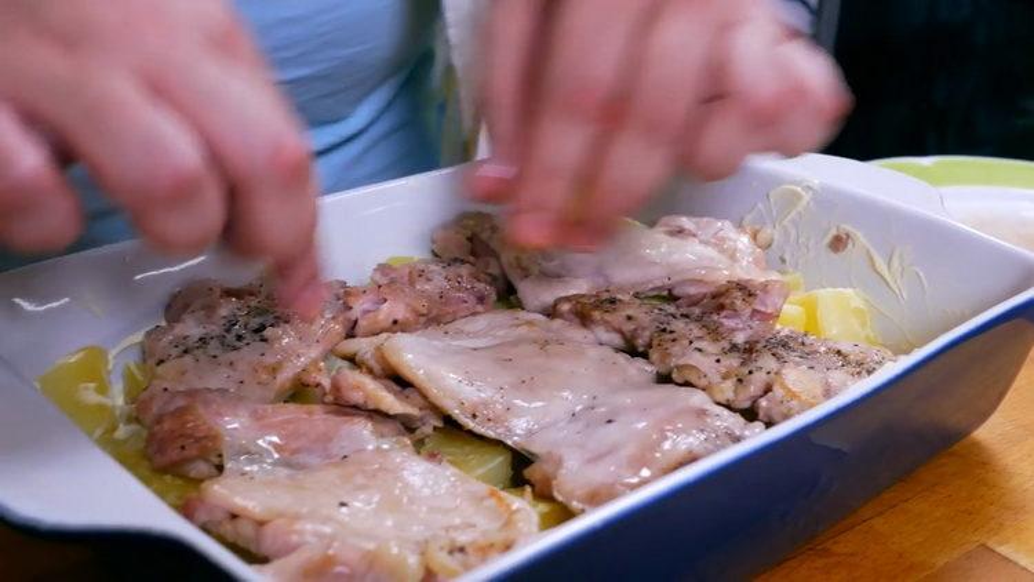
Input: How far into the scene is the seasoned chicken piece at [563, 402], counting from the camera? (in inches)
Output: 24.1 inches
Input: Between the spot at [421, 275] and the spot at [44, 418], what's closest to the camera?
Output: The spot at [44, 418]
Input: Which of the spot at [159, 211] or the potato slice at [472, 455] is the shorter distance from the camera?
Output: The spot at [159, 211]
Input: How far is the spot at [117, 275] from me, looking through this camera? (in inches)
Output: 25.6 inches
Input: distance from the seasoned chicken piece at [563, 402] to the potato slice at [472, 455]? (in inches)
Output: 1.4 inches
